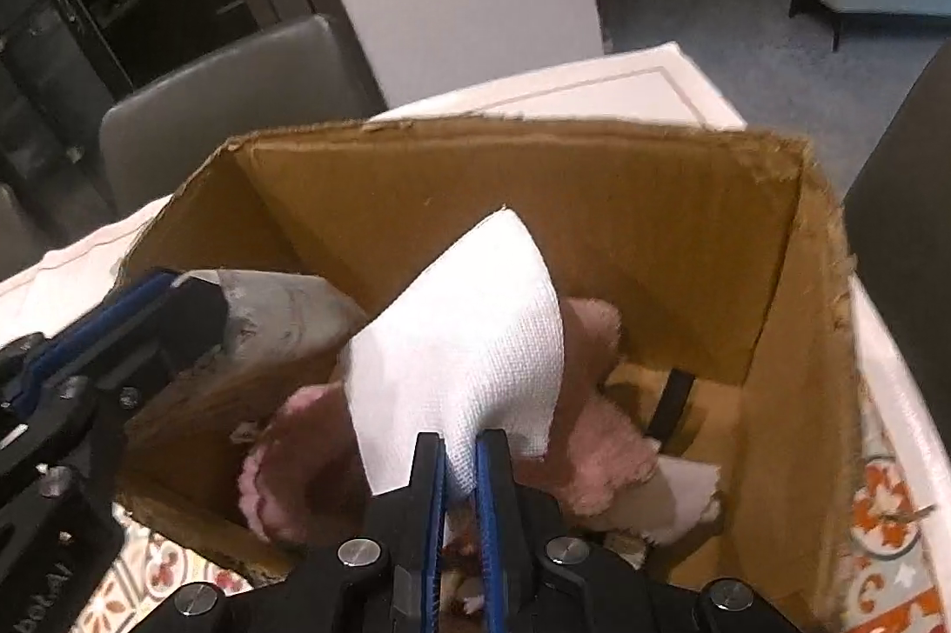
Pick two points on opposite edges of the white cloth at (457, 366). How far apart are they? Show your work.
True size ≈ 6.1 cm
Edges: (353, 423), (559, 311)
Size in the image = √((559 - 353)² + (423 - 311)²) = 234 px
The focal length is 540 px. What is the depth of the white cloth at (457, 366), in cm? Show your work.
Depth = focal length · true size / size in the image = 540 · 6.1 / 234 = 14.1 cm
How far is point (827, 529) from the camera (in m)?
0.072
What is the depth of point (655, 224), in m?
0.166
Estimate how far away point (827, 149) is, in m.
1.250
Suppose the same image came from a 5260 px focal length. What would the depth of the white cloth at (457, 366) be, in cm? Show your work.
Depth = focal length · true size / size in the image = 5260 · 6.1 / 234 = 137.1 cm
